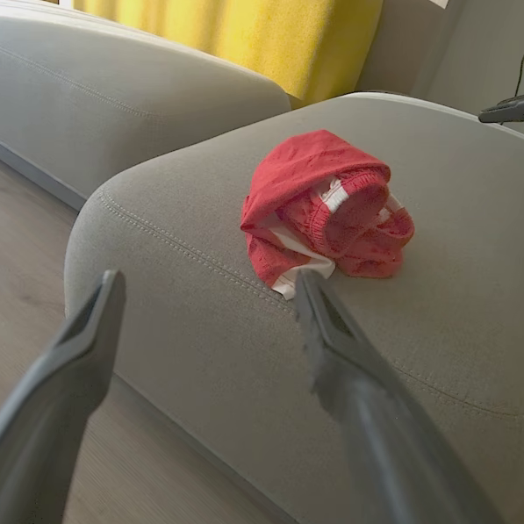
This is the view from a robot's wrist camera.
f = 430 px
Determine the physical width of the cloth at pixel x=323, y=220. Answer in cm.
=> 13.9 cm
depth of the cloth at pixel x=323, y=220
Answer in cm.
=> 37.5 cm
